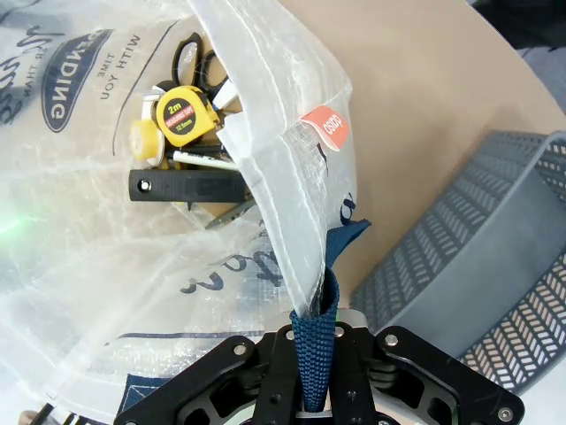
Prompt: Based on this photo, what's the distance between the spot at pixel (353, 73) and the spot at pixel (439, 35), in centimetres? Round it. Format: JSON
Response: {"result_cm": 10}

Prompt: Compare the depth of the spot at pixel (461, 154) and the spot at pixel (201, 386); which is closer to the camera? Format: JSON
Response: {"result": "spot at pixel (201, 386)"}

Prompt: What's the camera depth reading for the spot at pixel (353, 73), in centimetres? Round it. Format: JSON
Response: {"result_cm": 27}

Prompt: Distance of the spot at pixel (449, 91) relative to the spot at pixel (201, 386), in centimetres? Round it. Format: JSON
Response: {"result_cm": 31}

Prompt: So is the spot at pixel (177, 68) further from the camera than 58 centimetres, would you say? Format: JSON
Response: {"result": false}

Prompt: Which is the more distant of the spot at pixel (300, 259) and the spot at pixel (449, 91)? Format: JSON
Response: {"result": "spot at pixel (449, 91)"}

